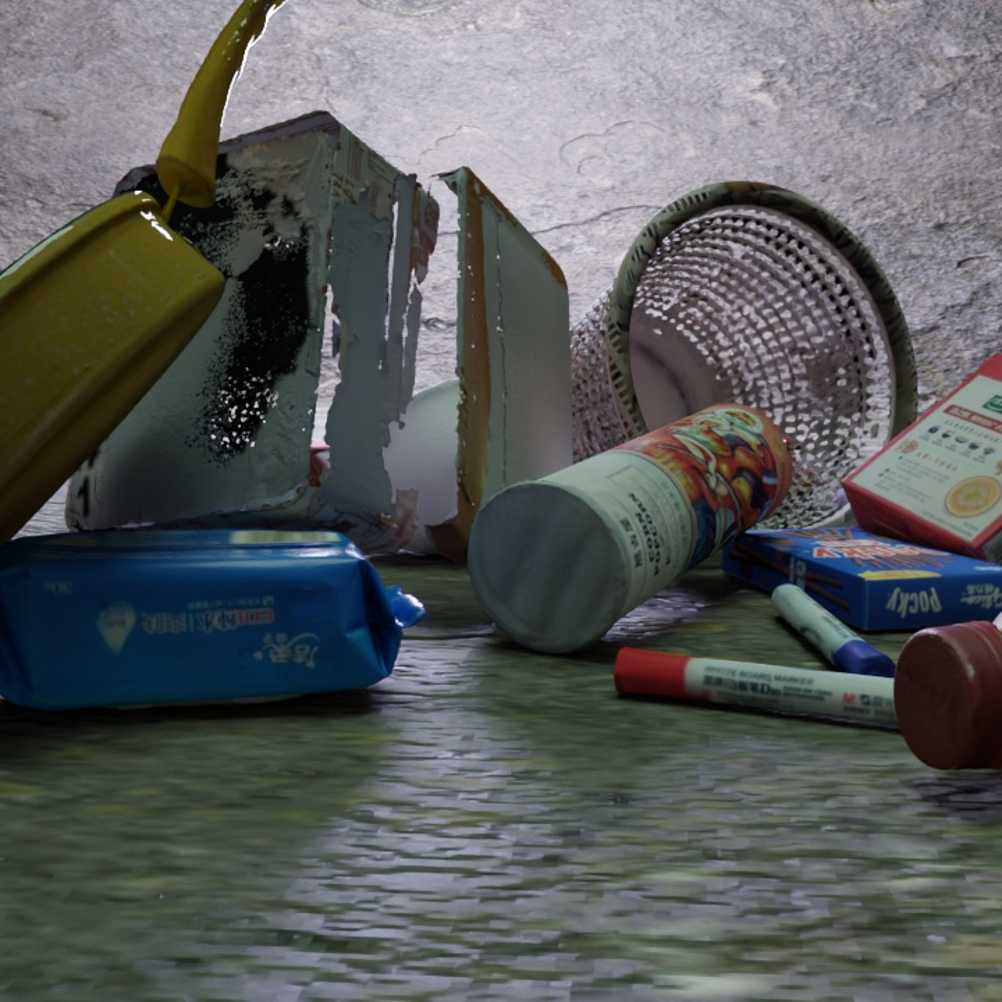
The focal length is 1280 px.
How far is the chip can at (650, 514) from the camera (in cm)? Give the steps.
Opposite edges: (476, 594), (791, 469)
True size across the line of sight ≈ 15.9 cm
Apparent size = √((791 - 476)² + (594 - 469)²) = 339 px
Distance = focal length × true size / apparent size = 1280 × 15.9 / 339 = 60.0 cm
